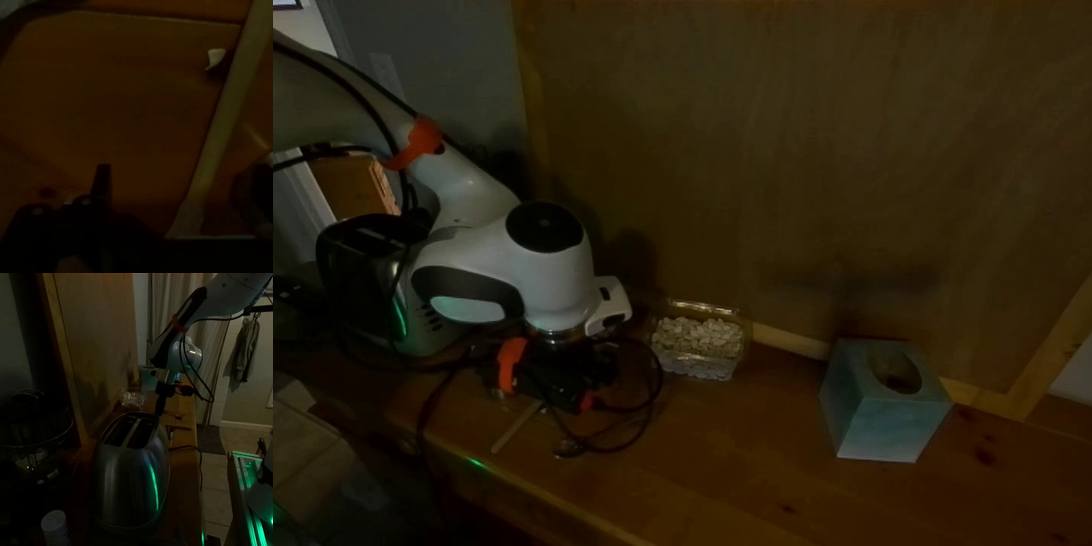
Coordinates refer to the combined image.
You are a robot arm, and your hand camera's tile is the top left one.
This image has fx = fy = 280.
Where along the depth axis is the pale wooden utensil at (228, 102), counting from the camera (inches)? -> 6.1
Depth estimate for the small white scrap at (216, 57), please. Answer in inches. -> 5.6
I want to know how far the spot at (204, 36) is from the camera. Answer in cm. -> 13.4
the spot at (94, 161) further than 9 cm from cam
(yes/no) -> yes
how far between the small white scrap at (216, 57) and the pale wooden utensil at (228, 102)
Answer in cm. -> 2.7
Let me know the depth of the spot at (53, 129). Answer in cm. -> 14.5
